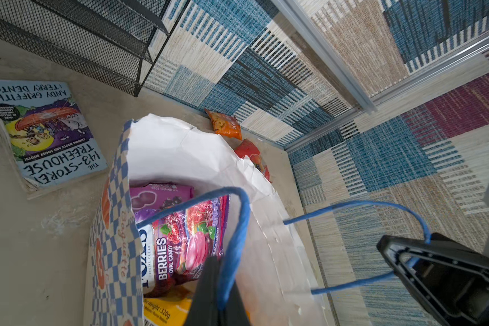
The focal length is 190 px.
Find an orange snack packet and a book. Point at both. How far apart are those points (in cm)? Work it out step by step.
Orange snack packet: at (226, 127), depth: about 65.1 cm
Book: at (50, 143), depth: about 33.9 cm
Gap across the image: about 33.7 cm
Depth gap = 65.1 - 33.9 = 31.2 cm
Straight-line distance = sqrt(gap across the image^2 + depth gap^2) = sqrt(33.7^2 + 31.2^2) = 45.9 cm
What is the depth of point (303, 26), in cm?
43.5
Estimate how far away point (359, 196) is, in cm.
73.7
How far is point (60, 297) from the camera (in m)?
0.293
